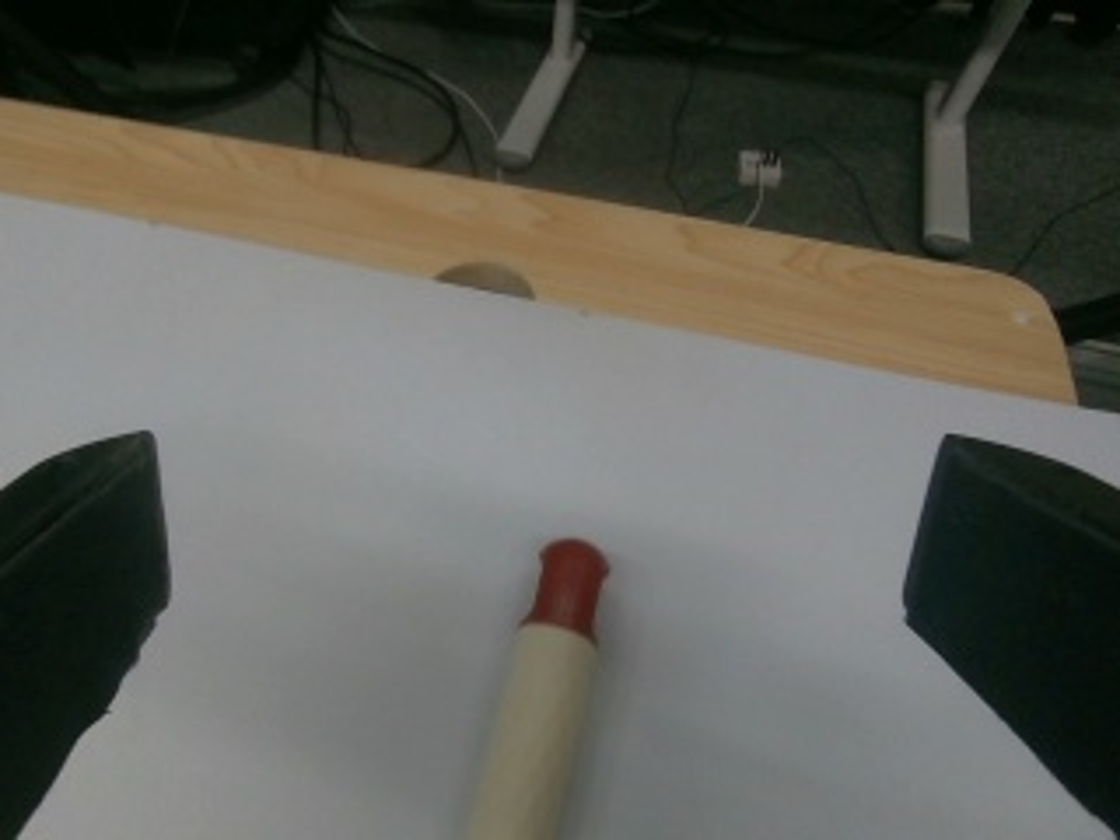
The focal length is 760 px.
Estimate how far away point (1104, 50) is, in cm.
162.9
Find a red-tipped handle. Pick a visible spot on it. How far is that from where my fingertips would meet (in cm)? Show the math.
Where the fingertips would meet: pixel (517, 478), depth ≈ 11.2 cm
Red-tipped handle: pixel (547, 691), depth ≈ 20.4 cm
Ahead = object depth - fingertip depth = 20.4 - 11.2 = 9.2 cm
Right of the fingertips ≈ 1.6 cm
Down from the fingertips ≈ 6.4 cm
Straight-line distance = sqrt(ahead^2 + right^2 + down^2) = sqrt(9.2^2 + 1.6^2 + 6.4^2) = 11.3 cm
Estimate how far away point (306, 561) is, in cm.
24.7
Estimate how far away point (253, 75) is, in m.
1.59
